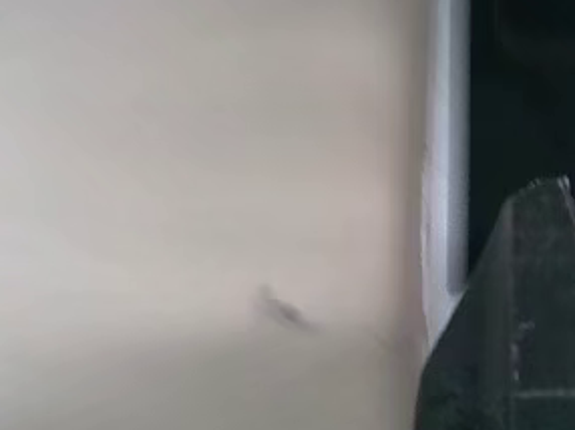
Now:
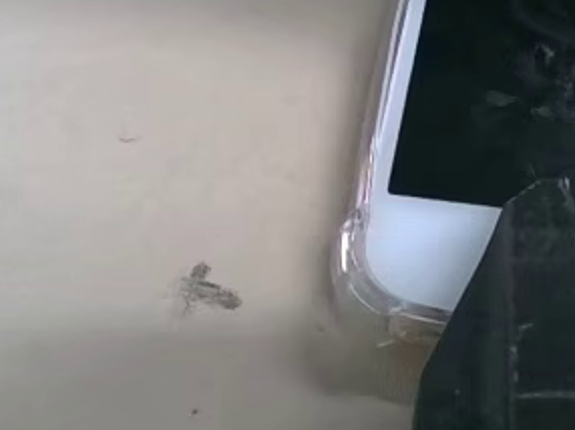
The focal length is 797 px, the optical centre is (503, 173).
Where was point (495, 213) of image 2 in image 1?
hidden
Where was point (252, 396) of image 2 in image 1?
[327, 402]
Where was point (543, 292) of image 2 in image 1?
on the gripper
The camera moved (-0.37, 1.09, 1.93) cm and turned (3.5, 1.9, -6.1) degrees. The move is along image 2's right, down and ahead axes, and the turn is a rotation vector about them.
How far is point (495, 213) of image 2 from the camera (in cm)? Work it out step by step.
Match in image 1: hidden, so can't triangulate
Depth ≈ 10.4 cm
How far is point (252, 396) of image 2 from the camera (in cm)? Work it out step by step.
Match in image 1: (327, 402)
Lens distortion: small
Corrected for the turn = (327, 402) rotated by (-3.5, -1.9, 6.1) degrees = (269, 436)
Parallax in y = 436 - 396 = 40 px
Pixels from centre = 436 - 173 = 263 px
Depth = (focal length · move down - pixels from centre · move ahead) / parallax = (797 · 1.09 - 263 · 1.93) / 40 = (868.73 - 507.59) / 40 = 361.14 / 40 = 9.0 cm
